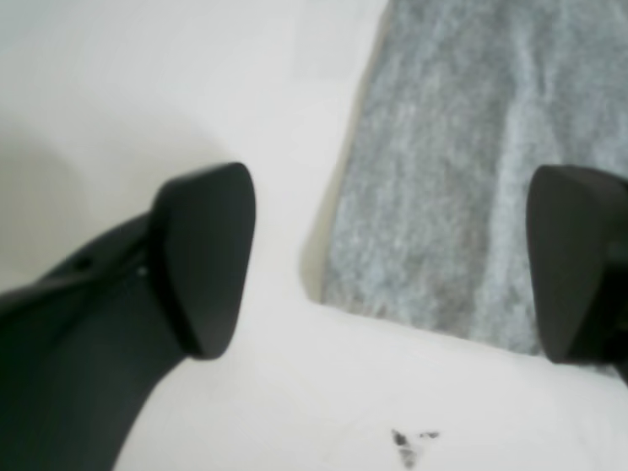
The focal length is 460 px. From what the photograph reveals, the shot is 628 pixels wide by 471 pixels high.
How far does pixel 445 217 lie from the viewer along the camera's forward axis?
20.2 centimetres

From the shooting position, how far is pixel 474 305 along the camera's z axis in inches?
7.46

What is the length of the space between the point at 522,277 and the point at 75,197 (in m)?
0.201

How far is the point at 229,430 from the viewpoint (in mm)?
189

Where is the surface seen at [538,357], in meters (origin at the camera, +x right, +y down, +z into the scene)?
(0.095, 0.052, 0.182)

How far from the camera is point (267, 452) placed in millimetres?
185

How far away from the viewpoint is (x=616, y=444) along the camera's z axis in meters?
0.166

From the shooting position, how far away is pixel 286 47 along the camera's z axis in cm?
24.6

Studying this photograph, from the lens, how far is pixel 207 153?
229 millimetres

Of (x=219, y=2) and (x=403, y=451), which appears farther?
(x=219, y=2)

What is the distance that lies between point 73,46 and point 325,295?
180mm

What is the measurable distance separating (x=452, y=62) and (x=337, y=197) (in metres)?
0.095

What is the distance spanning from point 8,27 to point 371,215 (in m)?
0.207

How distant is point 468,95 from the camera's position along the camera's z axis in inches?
8.71

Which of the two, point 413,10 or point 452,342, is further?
point 413,10

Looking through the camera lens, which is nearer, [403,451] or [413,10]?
[403,451]

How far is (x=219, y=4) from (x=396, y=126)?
0.120 meters

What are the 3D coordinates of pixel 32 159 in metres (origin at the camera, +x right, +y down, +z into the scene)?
(-0.125, -0.035, 0.233)

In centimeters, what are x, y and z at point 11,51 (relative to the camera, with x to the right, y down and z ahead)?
(-14.6, -9.0, 25.3)

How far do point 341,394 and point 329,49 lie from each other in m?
0.172

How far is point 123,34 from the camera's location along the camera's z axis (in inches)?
9.98
